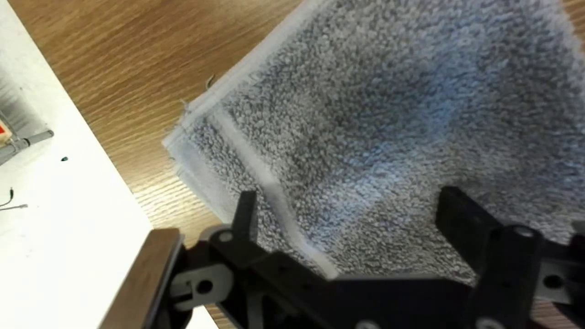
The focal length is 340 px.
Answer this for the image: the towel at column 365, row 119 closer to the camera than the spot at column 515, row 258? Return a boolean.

False

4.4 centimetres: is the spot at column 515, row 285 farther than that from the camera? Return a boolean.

True

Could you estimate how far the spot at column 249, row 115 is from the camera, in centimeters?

~17.5 centimetres.

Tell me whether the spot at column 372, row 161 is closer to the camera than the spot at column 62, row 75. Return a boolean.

True

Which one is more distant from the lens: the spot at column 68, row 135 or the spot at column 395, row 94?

The spot at column 68, row 135.

